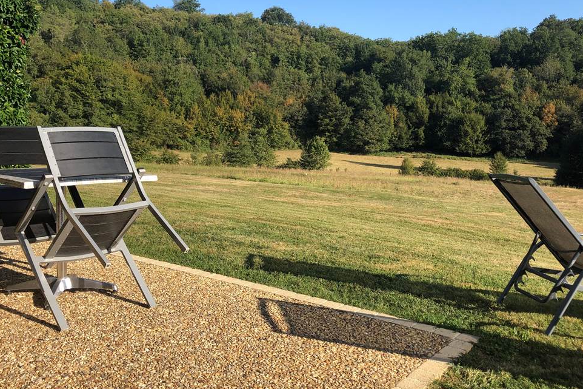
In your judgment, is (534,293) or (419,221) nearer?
(534,293)

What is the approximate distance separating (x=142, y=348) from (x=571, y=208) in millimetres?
19782

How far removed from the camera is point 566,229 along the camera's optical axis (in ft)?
11.6

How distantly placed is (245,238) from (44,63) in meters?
47.4

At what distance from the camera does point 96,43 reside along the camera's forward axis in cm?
5647

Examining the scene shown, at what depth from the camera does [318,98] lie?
6825 centimetres

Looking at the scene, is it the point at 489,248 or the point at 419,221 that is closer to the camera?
the point at 489,248

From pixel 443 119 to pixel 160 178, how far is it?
54501 mm

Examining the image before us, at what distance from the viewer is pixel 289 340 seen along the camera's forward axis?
135 inches

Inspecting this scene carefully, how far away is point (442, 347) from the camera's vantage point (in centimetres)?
341

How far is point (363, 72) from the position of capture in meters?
74.4

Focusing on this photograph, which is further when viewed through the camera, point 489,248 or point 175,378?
point 489,248

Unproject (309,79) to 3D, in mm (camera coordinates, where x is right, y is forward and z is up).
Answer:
(2945, 76583, 18379)

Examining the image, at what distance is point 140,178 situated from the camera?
3915mm

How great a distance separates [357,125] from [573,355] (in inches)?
2445

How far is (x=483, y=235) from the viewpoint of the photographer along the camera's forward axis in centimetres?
936

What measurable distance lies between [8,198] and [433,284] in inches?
169

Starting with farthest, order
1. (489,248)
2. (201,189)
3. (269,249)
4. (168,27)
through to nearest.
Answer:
(168,27)
(201,189)
(489,248)
(269,249)

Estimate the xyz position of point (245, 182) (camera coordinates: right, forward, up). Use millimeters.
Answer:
(-1900, 20030, 482)

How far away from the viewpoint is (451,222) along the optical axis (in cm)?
1102

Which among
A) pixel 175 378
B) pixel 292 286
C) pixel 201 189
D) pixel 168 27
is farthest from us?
pixel 168 27

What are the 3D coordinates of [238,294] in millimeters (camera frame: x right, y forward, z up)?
(-485, 4438, -908)

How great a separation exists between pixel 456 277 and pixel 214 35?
73046 millimetres
